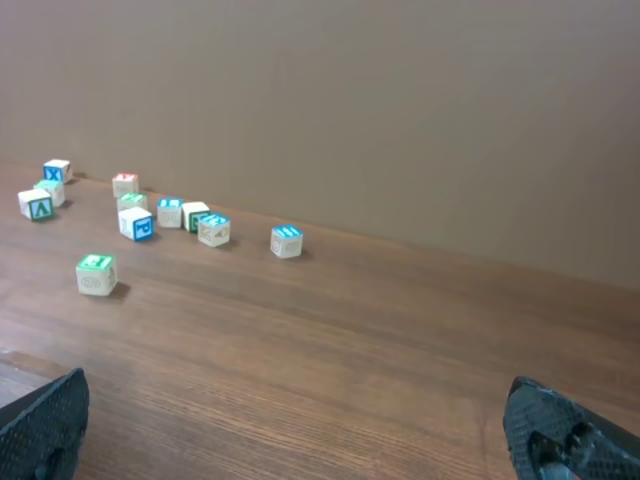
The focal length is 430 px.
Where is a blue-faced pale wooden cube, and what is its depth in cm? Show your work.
Location: (134, 218)
Edges: (119, 224), (152, 224)
Size in pixels = 152 - 119 = 33 px
Actual size ≈ 4.1 cm
Depth = focal length × actual size / size in pixels = 430 × 4.1 / 33 = 53.4 cm
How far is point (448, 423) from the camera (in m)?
0.334
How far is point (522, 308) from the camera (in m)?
0.501
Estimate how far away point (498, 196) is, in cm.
57.1
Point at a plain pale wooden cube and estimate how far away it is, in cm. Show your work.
Location: (95, 268)
Edges: (96, 255), (96, 295)
Size in pixels = 295 - 255 = 40 px
Actual size ≈ 4.0 cm
Depth = focal length × actual size / size in pixels = 430 × 4.0 / 40 = 43.0 cm
